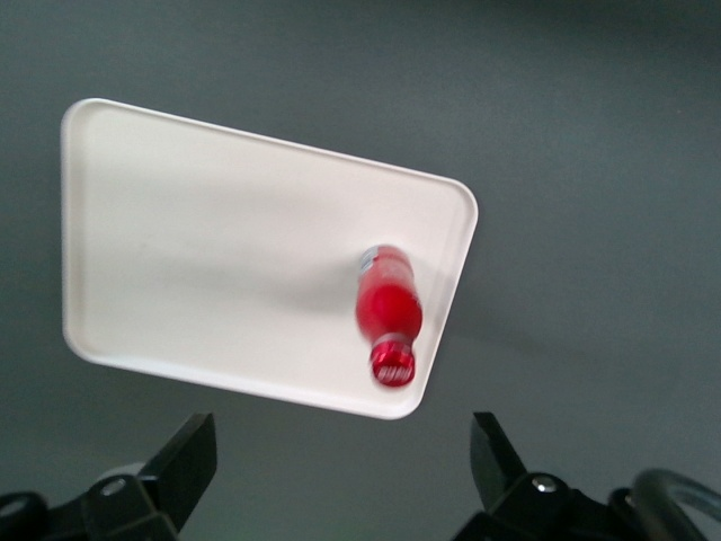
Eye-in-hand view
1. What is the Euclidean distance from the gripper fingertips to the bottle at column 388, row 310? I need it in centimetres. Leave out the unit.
14.6
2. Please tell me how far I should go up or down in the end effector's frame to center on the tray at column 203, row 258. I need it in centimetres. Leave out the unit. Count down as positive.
-3.0
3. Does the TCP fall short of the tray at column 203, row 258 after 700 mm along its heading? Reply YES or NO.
NO
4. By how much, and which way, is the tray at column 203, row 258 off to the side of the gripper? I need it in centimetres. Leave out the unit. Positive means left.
+15.2
